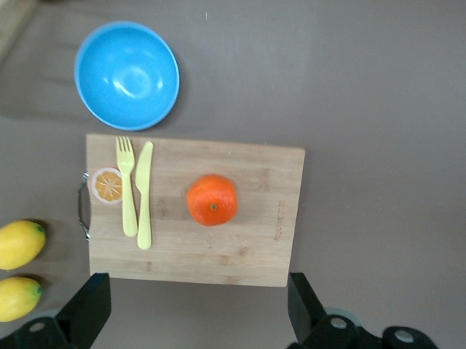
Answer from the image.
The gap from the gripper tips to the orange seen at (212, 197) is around 24.7 cm.
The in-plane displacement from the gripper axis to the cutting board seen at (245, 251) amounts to 5.2 cm to the right and 10.6 cm down.
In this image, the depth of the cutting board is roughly 49.1 cm.
